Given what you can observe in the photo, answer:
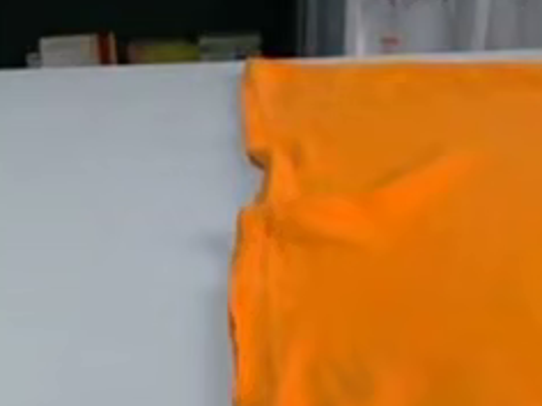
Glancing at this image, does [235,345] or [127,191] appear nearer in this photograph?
[235,345]

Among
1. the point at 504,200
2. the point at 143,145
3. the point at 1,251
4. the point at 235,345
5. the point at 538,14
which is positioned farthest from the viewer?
the point at 538,14

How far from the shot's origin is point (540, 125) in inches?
19.52

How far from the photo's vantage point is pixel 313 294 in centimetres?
31.2

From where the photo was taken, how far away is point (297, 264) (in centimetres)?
33.6

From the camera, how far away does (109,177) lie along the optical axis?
431mm

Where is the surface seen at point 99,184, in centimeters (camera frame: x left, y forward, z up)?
(9.6, 42.1, 1.0)

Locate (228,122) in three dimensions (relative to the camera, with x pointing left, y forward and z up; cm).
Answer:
(2.9, 50.8, 5.2)

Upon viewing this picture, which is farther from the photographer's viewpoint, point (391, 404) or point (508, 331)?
point (508, 331)

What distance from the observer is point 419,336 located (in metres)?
0.286

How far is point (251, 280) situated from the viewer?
0.319 m

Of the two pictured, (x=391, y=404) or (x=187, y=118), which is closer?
(x=391, y=404)

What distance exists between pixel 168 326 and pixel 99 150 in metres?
0.205

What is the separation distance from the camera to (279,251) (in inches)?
13.59

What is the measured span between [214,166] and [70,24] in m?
1.513

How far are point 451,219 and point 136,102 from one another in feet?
0.884

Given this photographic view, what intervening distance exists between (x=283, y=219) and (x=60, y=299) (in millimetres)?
113

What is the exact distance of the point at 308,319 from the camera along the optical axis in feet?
0.971

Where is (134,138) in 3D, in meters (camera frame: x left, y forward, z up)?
(0.088, 0.485, 0.040)

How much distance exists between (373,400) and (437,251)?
114 millimetres

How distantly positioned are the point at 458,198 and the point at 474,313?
110mm

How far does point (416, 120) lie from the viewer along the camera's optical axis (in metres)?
0.503

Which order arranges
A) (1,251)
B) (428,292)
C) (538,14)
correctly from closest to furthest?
(428,292)
(1,251)
(538,14)
